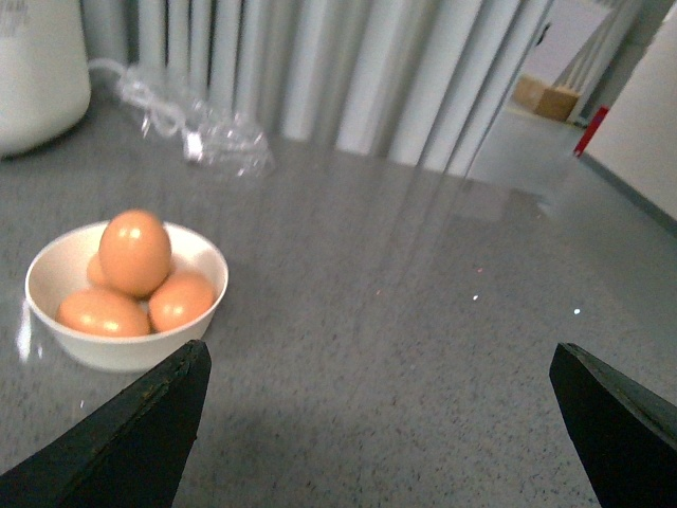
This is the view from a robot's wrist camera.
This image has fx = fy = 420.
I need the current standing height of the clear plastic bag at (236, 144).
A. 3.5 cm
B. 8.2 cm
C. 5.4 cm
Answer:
C. 5.4 cm
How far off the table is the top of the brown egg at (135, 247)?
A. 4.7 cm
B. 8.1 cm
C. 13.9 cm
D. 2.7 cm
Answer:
B. 8.1 cm
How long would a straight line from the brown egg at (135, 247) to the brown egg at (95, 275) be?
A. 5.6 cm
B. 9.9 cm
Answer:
A. 5.6 cm
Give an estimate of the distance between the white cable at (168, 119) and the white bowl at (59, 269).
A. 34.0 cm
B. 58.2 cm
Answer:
A. 34.0 cm
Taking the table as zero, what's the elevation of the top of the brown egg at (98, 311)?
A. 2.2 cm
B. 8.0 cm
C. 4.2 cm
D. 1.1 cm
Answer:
C. 4.2 cm
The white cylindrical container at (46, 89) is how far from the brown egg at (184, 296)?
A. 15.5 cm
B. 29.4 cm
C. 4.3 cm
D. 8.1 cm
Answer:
B. 29.4 cm
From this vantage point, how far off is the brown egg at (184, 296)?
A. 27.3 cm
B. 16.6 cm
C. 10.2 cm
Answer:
A. 27.3 cm
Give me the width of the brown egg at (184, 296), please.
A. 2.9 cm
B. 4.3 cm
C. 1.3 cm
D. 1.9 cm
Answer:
B. 4.3 cm
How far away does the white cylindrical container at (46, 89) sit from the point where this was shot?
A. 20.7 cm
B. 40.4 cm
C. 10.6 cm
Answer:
B. 40.4 cm
